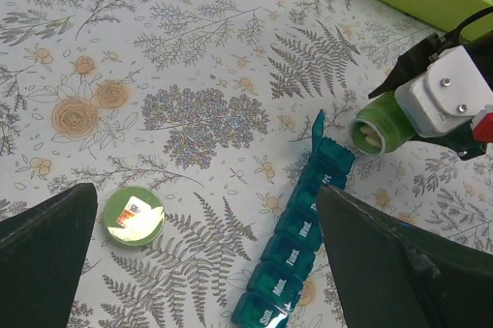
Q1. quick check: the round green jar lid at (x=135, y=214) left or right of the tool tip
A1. Left, I think.

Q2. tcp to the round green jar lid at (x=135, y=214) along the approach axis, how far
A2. Looks like 7.1 cm.

